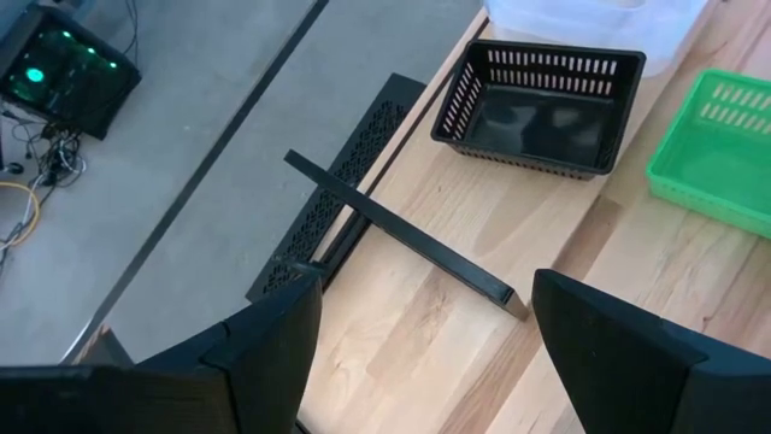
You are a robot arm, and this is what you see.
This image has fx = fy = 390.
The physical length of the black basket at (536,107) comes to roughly 159 mm.
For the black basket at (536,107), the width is 113 mm.
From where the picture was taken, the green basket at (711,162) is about 365 mm away.
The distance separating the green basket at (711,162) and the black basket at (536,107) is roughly 168 mm.
